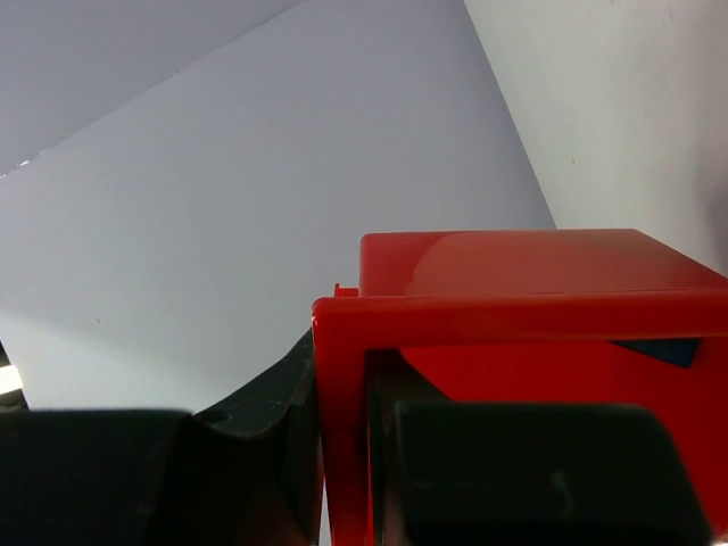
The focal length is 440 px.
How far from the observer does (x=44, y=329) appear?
2.246 feet

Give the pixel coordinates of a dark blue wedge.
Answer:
[660,352]

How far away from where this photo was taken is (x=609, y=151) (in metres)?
0.214

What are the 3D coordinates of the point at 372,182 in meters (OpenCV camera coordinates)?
(0.001, -0.110, 0.519)

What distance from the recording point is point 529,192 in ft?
1.591

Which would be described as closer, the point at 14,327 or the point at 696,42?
the point at 696,42

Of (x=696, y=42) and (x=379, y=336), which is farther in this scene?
(x=696, y=42)

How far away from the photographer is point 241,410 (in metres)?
0.073

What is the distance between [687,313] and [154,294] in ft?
2.145

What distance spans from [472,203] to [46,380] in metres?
0.716

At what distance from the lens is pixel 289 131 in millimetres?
531

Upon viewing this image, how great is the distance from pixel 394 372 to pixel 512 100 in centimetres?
41.2

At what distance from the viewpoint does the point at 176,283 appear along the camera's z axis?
0.615m

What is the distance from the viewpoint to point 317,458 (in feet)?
0.339

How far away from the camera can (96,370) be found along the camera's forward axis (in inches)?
26.73

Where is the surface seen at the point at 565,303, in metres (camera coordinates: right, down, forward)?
(0.040, 0.005, 0.091)

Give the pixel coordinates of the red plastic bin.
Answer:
(523, 273)

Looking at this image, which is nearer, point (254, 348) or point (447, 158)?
point (447, 158)

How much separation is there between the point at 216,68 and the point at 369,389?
1.830 ft
